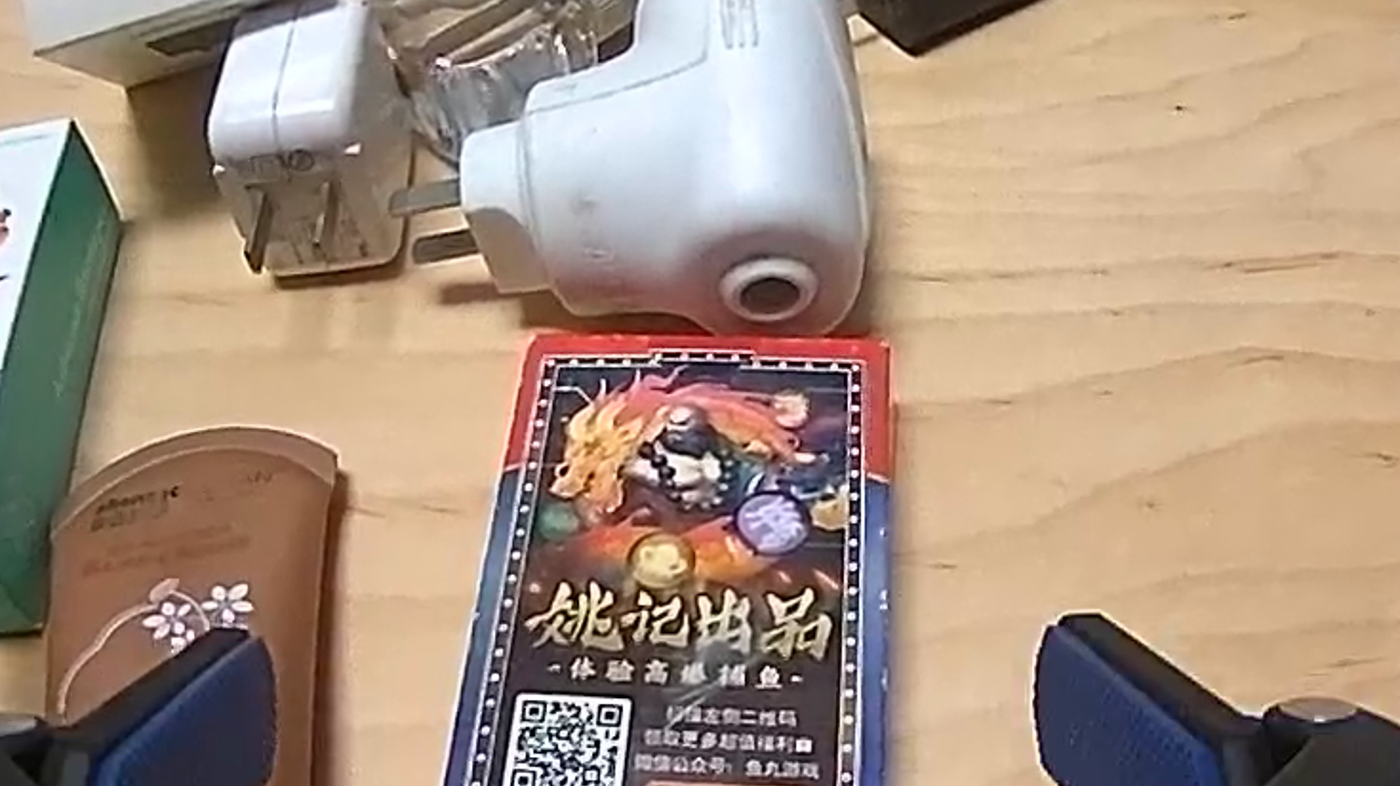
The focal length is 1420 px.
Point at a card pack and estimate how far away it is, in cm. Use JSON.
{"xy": [675, 604], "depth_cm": 19.7}
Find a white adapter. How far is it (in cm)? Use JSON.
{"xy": [303, 141], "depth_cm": 24.4}
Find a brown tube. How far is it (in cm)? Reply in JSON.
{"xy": [204, 589], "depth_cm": 20.4}
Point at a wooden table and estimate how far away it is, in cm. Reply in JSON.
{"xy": [1180, 187], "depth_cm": 26.8}
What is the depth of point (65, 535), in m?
0.22
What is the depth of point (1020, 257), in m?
0.26
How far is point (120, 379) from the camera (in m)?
0.26
